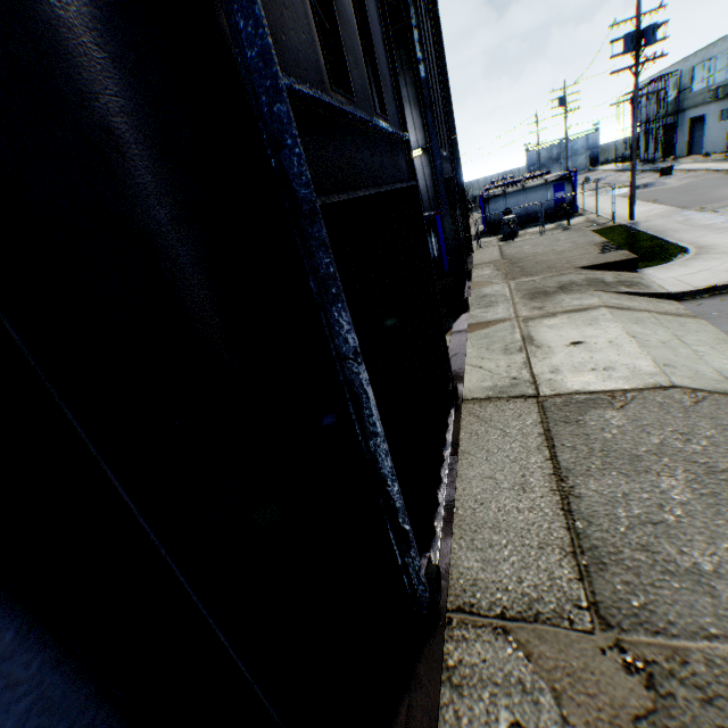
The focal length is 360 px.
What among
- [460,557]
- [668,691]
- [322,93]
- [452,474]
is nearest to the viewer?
[322,93]

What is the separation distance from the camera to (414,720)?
10.8 ft

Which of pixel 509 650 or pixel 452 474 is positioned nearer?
pixel 509 650

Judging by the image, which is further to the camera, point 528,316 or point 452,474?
point 528,316

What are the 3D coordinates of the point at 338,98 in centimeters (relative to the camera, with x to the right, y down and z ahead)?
(-23, -238, 326)

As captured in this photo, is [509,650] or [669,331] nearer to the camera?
[509,650]

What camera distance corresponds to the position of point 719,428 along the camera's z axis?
543 cm

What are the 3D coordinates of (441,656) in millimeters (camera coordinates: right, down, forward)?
(785, 2950, 3666)

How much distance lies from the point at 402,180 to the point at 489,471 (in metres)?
4.71

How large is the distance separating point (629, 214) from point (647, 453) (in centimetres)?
2156

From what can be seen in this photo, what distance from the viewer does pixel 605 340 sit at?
336 inches

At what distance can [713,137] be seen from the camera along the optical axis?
1465 inches

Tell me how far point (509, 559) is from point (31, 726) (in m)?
4.60

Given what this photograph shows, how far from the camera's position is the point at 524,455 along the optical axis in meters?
5.91

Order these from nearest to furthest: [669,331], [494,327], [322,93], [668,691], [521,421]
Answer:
[322,93] → [668,691] → [521,421] → [669,331] → [494,327]

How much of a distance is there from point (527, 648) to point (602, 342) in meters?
7.10

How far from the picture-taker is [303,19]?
2.73 metres

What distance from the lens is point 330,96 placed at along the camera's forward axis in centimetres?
308

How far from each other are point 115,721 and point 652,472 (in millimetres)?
6141

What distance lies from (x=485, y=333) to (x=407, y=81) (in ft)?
47.5

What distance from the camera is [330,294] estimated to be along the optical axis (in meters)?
2.64

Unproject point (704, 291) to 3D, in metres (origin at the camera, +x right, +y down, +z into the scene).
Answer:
(10.19, -2.16, 10.88)

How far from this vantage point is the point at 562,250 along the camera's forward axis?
16.9 metres
